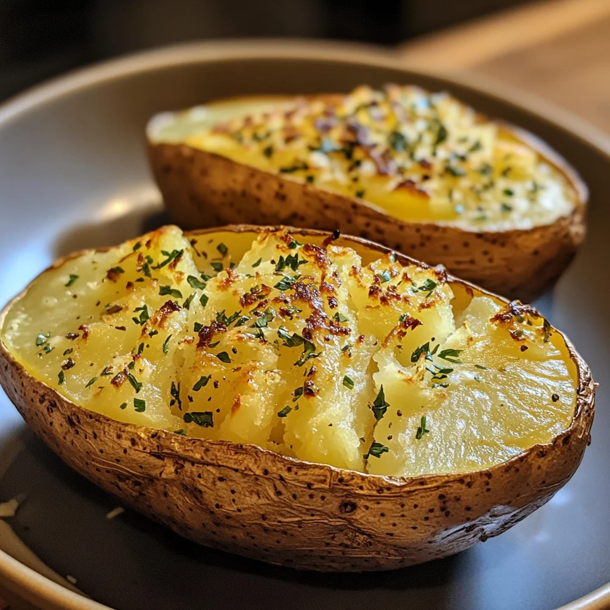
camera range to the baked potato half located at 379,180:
11 inches
